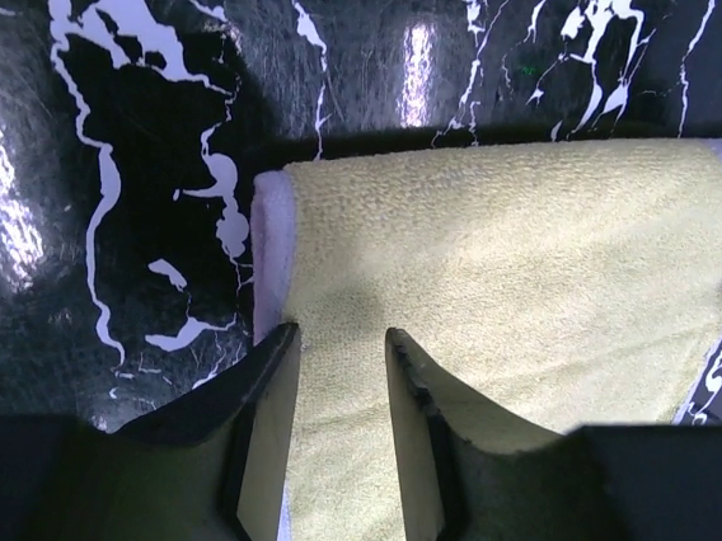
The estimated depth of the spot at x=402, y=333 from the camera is 139 mm.
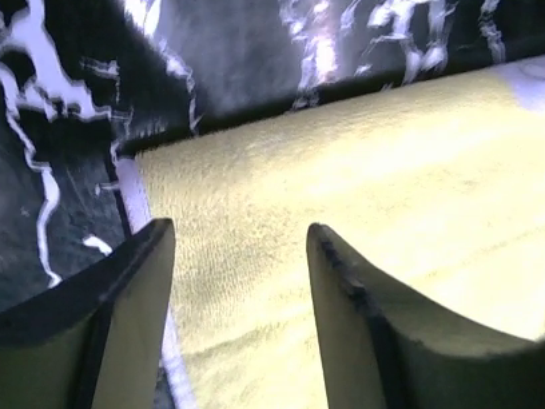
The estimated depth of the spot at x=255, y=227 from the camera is 200 mm.
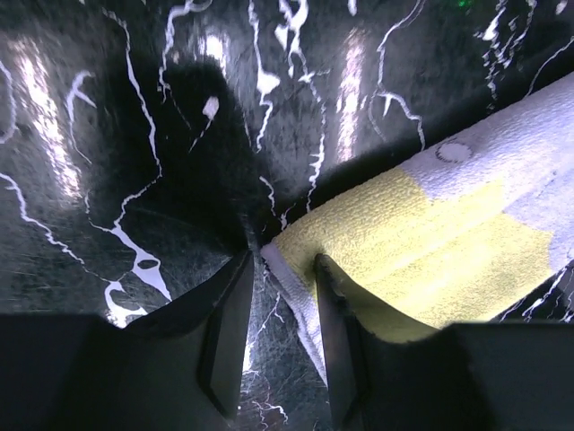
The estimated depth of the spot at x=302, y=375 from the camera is 216 mm.
